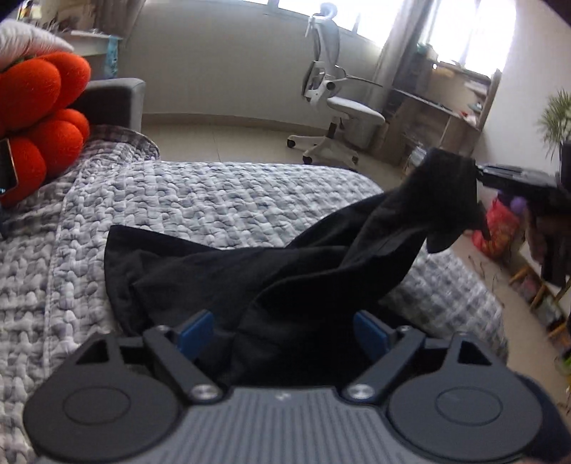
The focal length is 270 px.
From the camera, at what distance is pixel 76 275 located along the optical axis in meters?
0.211

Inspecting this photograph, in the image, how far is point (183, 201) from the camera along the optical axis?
350 mm

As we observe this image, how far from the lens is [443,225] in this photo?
0.826 feet

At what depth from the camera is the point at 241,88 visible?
185.5 cm

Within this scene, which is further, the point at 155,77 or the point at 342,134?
the point at 342,134

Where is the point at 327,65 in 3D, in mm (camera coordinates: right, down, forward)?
(265, -1112, 1297)

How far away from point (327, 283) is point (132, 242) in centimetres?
19.6

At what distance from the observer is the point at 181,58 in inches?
59.86

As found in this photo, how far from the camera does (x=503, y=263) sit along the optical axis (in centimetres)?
137.2

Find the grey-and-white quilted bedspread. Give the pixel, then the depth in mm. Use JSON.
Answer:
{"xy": [200, 193], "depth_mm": 377}

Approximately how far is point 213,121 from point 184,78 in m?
0.459

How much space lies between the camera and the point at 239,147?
66.63 inches

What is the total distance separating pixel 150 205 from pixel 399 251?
29.9 centimetres

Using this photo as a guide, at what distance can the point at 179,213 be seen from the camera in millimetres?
325

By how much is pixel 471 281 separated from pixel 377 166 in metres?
1.956

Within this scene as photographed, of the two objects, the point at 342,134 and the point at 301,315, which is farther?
the point at 342,134

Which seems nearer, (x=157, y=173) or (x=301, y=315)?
(x=301, y=315)

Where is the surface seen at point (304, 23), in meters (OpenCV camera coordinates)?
(0.179, -1.860, 1.581)
